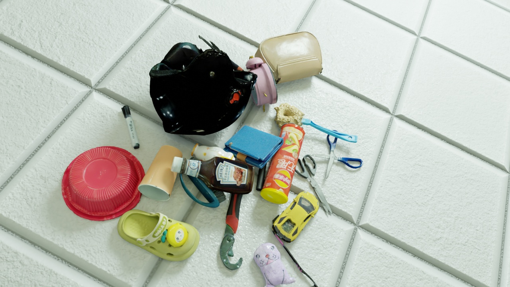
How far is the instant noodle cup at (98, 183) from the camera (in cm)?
86.2
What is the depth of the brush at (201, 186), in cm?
90.1
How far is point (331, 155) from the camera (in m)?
1.03
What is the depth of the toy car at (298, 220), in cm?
92.1
